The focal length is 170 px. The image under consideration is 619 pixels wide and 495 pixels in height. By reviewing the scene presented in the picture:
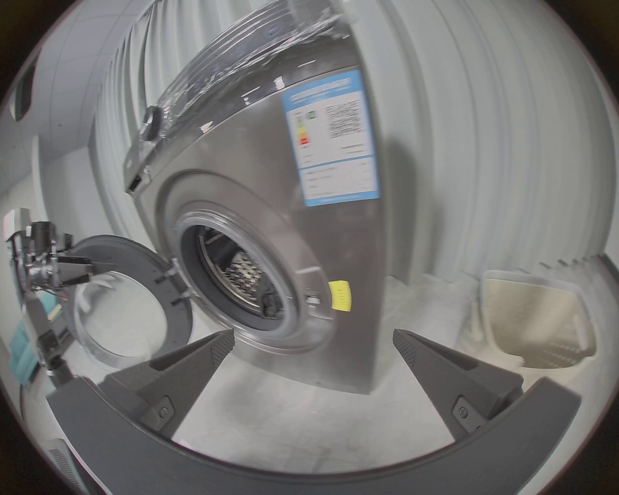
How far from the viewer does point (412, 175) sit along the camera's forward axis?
1.781ft

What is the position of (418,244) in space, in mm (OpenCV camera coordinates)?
(485, -11, 667)

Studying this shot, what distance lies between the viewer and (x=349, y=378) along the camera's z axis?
1.162 ft

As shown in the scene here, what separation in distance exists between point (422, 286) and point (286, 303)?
80.0 cm

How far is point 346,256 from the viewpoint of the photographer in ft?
0.59

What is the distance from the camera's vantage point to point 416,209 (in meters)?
0.59

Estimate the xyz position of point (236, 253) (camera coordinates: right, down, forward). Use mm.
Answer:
(-291, 25, 632)

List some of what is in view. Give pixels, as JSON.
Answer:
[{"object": "pale pleated curtain", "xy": [490, 128]}]

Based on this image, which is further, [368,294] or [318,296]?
[318,296]

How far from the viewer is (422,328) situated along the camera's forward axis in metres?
0.57

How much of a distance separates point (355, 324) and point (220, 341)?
203 mm

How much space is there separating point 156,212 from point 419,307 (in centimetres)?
97.8

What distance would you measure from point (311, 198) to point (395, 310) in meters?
0.74

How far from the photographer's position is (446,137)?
459 millimetres

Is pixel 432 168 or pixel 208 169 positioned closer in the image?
pixel 208 169

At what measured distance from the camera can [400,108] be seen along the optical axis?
1.470 ft

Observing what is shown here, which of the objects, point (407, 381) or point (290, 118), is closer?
point (290, 118)

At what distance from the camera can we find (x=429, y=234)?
671 mm
